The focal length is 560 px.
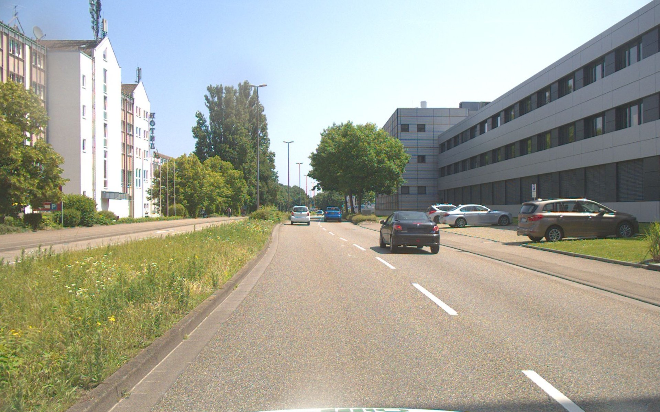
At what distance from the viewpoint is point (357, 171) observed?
62.7 meters

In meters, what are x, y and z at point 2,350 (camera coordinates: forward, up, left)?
(3.95, -1.00, 2.37)

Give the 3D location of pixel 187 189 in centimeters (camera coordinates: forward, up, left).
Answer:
(7531, 166, 2014)

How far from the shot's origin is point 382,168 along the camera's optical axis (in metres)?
61.8

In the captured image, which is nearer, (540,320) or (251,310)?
(540,320)

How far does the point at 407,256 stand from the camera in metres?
17.6

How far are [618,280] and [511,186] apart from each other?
41.2m

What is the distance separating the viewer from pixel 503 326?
23.9 feet

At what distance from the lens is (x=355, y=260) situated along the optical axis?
640 inches

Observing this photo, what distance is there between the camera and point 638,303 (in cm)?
921

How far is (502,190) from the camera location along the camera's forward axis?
53.2 m

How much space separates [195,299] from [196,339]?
4.97 feet

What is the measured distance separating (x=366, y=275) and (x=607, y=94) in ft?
88.6

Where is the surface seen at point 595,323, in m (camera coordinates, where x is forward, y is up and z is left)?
(7.55, -1.57, -3.54)

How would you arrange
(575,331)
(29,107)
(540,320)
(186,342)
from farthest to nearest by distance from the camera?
1. (29,107)
2. (540,320)
3. (575,331)
4. (186,342)

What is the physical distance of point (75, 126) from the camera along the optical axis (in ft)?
182

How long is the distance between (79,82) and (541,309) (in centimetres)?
5644

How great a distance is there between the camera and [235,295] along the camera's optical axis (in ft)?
31.6

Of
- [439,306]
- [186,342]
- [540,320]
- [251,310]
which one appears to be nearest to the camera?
[186,342]

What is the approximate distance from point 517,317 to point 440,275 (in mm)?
4690

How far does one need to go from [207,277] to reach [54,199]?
99.9ft

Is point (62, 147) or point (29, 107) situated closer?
point (29, 107)

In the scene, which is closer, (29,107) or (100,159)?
(29,107)
